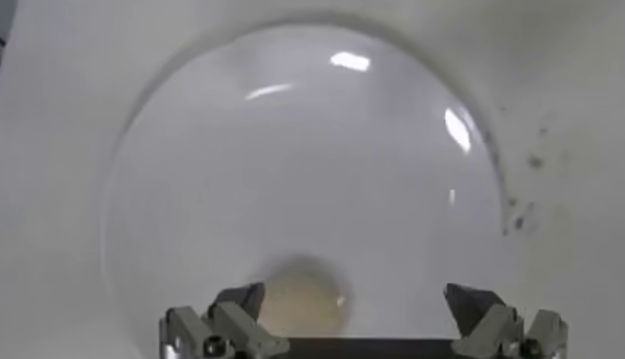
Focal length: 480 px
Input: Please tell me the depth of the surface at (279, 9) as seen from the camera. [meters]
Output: About 0.396m
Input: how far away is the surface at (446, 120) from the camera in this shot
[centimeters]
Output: About 38.7cm
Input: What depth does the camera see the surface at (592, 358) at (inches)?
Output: About 16.8in
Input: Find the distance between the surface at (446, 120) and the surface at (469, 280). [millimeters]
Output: About 136mm
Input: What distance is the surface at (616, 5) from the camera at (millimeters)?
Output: About 425mm
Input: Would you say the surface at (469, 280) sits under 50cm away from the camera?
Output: Yes
